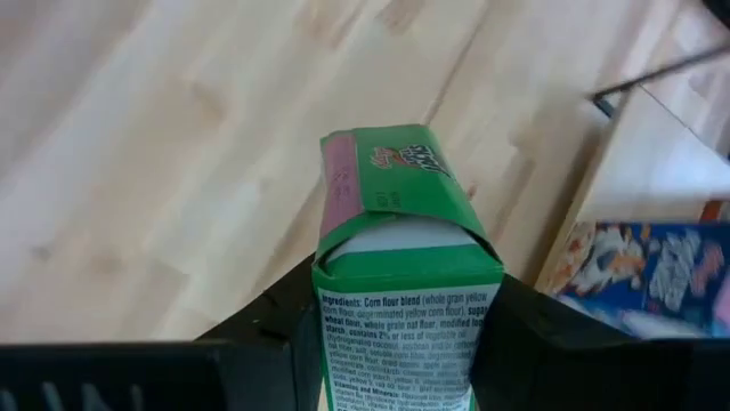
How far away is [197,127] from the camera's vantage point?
279mm

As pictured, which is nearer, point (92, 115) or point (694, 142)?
point (92, 115)

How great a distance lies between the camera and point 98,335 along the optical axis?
0.26m

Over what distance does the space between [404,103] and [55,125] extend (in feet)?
0.86

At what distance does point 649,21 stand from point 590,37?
90mm

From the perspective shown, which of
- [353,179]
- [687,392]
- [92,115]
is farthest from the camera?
[92,115]

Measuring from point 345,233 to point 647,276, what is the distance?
0.794 feet

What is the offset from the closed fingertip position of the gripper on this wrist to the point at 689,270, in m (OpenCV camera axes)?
(0.178, 0.020, 0.104)

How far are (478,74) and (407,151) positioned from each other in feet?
0.93

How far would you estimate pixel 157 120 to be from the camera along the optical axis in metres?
0.27

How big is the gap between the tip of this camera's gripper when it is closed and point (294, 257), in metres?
0.20

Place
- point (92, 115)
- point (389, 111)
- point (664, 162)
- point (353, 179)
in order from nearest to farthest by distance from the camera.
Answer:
point (353, 179), point (92, 115), point (389, 111), point (664, 162)

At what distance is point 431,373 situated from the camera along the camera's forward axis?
8.2 centimetres

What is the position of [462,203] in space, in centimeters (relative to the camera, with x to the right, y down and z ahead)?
(2.2, 0.0, 8.1)

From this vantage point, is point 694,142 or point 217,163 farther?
point 694,142

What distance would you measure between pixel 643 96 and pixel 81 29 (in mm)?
472

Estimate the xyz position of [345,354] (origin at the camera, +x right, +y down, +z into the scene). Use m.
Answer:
(-0.004, 0.033, 0.080)

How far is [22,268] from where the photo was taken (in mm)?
247

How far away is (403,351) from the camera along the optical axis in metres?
0.08

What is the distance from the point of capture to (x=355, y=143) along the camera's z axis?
10.8cm

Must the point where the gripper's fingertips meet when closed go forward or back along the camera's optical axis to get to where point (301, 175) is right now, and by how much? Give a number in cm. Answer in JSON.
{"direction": "forward", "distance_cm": 19.1}

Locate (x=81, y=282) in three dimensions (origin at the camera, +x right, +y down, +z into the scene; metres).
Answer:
(-0.196, 0.055, 0.256)

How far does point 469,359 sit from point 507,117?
319 millimetres

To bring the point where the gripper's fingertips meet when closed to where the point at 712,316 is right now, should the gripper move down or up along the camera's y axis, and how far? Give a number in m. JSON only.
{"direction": "down", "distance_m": 0.041}

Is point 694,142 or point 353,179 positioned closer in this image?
point 353,179

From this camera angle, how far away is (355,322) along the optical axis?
76 millimetres

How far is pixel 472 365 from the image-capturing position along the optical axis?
3.36 inches
